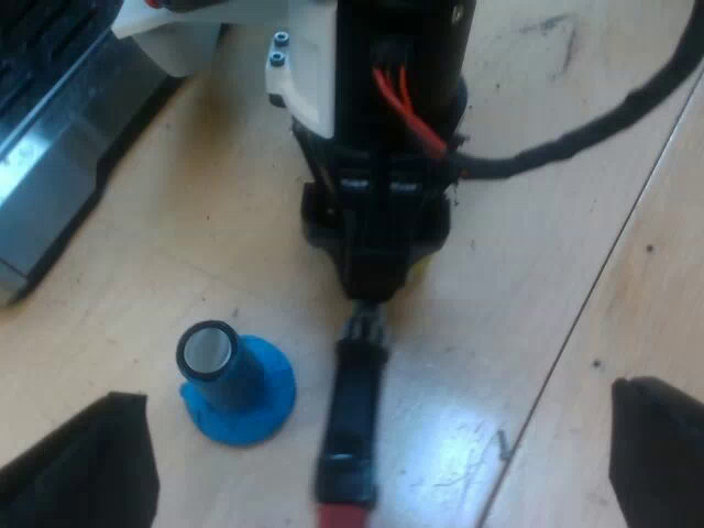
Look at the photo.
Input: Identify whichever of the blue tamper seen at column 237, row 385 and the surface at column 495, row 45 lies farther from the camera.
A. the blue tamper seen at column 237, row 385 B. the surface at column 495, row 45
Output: B. the surface at column 495, row 45
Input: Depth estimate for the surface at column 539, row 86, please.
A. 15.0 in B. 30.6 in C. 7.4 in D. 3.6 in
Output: A. 15.0 in
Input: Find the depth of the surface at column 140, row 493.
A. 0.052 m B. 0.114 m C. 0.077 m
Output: B. 0.114 m
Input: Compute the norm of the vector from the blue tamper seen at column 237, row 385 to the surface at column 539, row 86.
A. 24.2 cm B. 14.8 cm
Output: A. 24.2 cm
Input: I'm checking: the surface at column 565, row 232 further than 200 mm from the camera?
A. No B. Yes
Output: B. Yes
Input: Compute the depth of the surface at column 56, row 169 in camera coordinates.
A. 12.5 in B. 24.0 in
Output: A. 12.5 in
